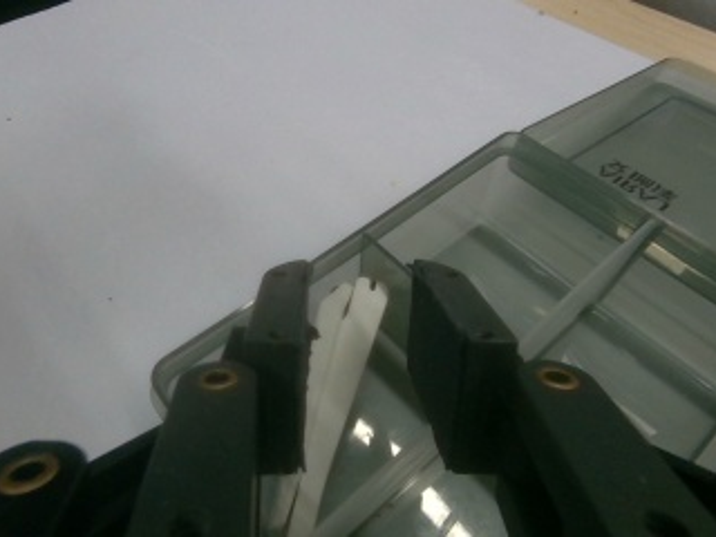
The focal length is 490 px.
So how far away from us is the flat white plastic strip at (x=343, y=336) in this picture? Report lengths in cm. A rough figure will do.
12 cm
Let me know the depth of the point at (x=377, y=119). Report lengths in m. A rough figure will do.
0.22 m
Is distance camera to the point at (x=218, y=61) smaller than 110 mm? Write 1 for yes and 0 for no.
0
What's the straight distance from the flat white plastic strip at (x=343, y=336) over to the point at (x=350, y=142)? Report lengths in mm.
117 mm
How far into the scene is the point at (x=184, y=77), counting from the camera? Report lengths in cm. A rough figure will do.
24 cm
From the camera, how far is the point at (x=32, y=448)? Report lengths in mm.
59 mm
